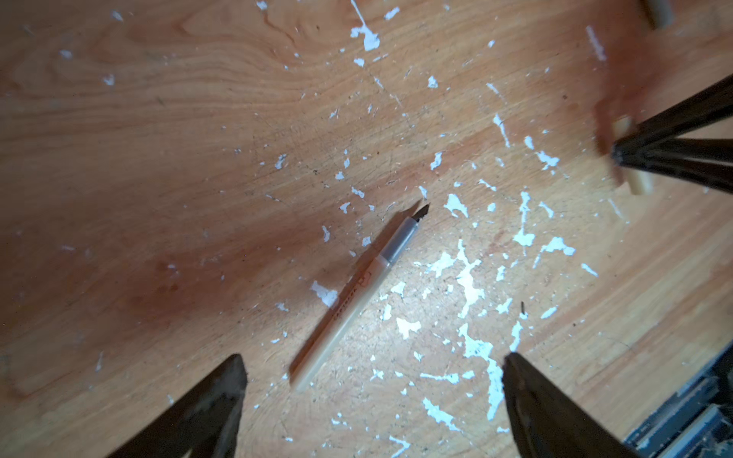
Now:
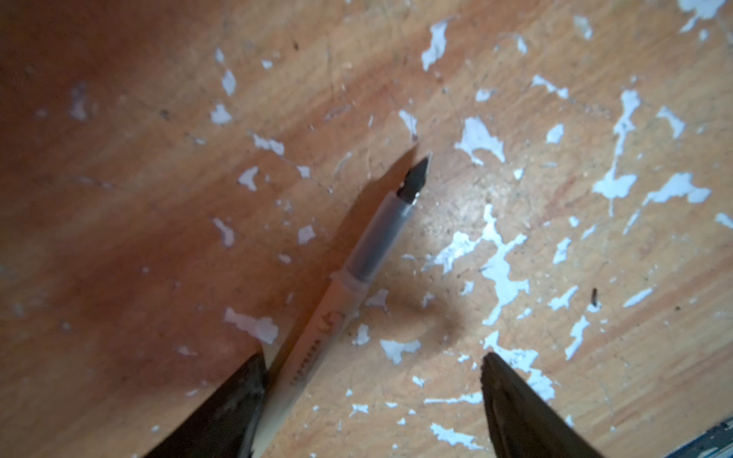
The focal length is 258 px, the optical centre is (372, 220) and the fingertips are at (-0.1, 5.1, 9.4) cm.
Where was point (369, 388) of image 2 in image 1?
[385, 357]
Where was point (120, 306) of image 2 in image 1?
[257, 269]
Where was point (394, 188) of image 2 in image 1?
[410, 215]
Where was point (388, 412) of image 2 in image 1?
[396, 381]
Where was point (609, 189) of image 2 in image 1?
[522, 240]
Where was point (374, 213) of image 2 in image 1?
[399, 225]
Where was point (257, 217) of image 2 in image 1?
[344, 228]
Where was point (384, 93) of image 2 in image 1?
[413, 177]
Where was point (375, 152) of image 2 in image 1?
[406, 203]
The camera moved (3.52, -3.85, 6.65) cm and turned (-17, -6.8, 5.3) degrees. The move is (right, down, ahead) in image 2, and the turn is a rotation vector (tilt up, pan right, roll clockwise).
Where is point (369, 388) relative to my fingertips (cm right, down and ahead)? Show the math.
Match in image 1: (385, 357)
Lens distortion: small
Corrected for the turn = (385, 357) rotated by (17, 6.8, -5.3) degrees = (422, 268)
Disparity in y = 268 - 388 = -120 px
Pixels from centre = 268 - 220 = 48 px
Depth = (focal length * move down - pixels from centre * move ahead) / disparity = (258 * (-3.85) - 48 * 6.65) / (-120) = (-993.3 - 319.2) / (-120) = -1312.5 / (-120) = 10.9 cm
Right of the camera ≈ -0.2 cm
Down from the camera ≈ 6.7 cm
From the fingertips = (right, down, depth) - fingertips = (-0.2, 6.7, 10.9) - (-0.1, 5.1, 9.4) = (-0.1, 1.6, 1.5) cm
Between the fingers? no
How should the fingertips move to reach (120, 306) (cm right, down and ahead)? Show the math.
Match in image 1: (257, 269)
Lens distortion: small
Corrected for the turn = (257, 269) rotated by (17, 6.8, -5.3) degrees = (295, 200)
Disparity in x = 295 - 120 = 175 px
Pixels from centre = 295 - 372 = -77 px
Depth = (focal length * move right - pixels from centre * move ahead) / disparity = (258 * 3.52 - (-77) * 6.65) / 175 = (908.16 - (-512.05)) / 175 = 1420.21 / 175 = 8.1 cm
Right of the camera = (x - centre x) * depth / focal length = (120 - 372) * 8.1 / 258 = -7.9 cm
Down from the camera = (y - centre y) * depth / focal length = (306 - 220) * 8.1 / 258 = 2.7 cm
From the fingertips = (right, down, depth) - fingertips = (-7.9, 2.7, 8.1) - (-0.1, 5.1, 9.4) = (-7.8, -2.4, -1.3) cm
Between the fingers? no
